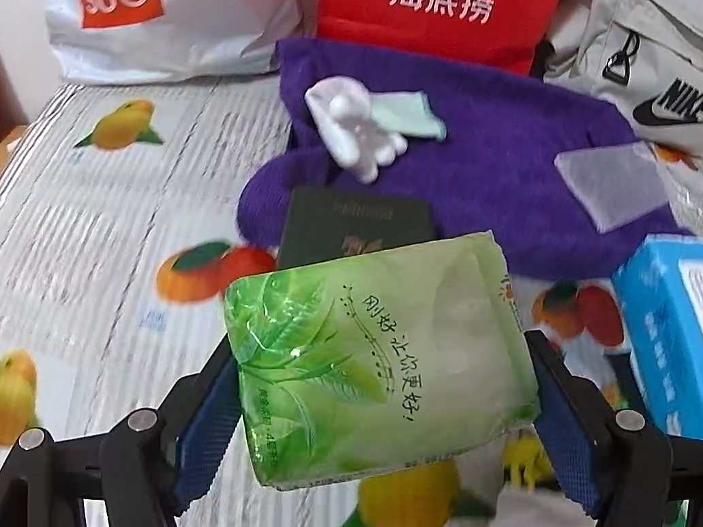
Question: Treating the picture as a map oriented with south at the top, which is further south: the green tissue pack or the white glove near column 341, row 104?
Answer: The white glove.

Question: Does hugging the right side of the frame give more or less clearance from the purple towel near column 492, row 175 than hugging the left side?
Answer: Less.

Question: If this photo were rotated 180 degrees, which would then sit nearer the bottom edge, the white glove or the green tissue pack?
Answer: The white glove.

